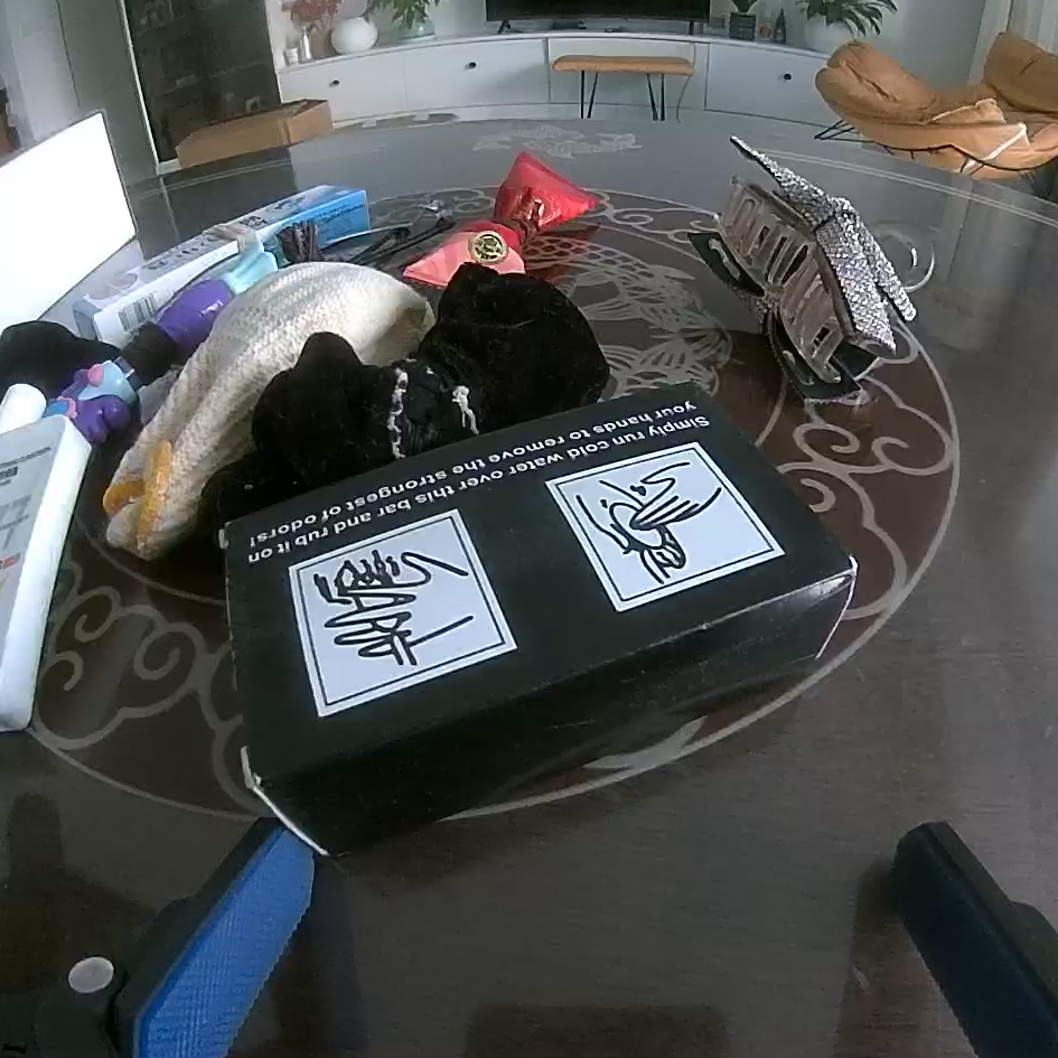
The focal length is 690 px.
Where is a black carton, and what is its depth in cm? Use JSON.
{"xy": [452, 624], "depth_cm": 10.1}
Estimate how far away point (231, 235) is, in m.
0.234
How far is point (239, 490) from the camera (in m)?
0.133
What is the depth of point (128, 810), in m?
0.117
